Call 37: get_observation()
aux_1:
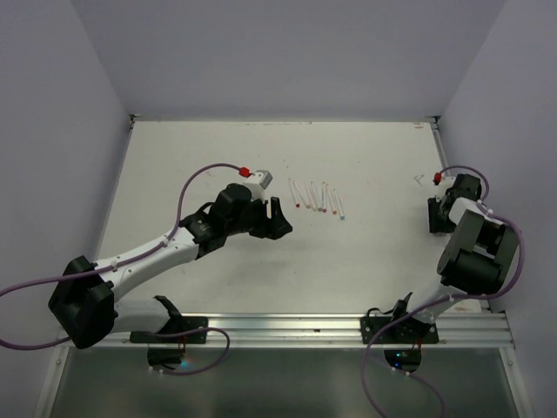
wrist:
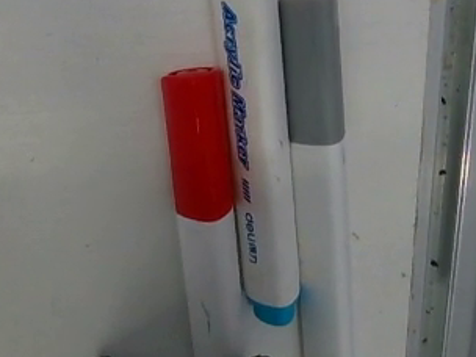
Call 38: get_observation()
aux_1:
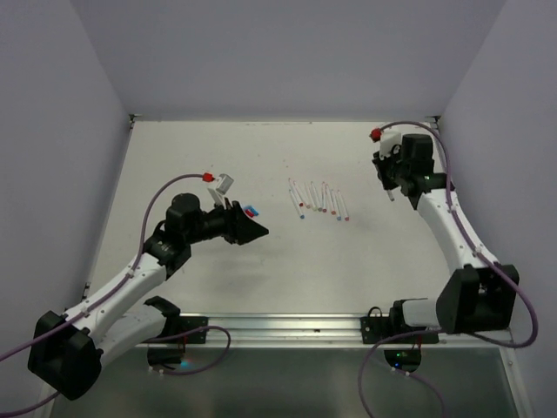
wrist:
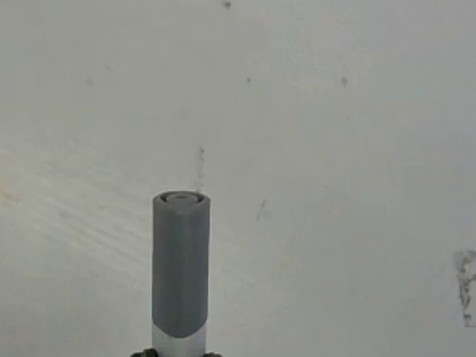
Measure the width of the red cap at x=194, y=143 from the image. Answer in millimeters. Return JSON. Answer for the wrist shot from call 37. {"answer_mm": 13}
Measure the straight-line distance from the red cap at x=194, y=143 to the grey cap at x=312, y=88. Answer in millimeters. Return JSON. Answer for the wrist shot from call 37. {"answer_mm": 27}
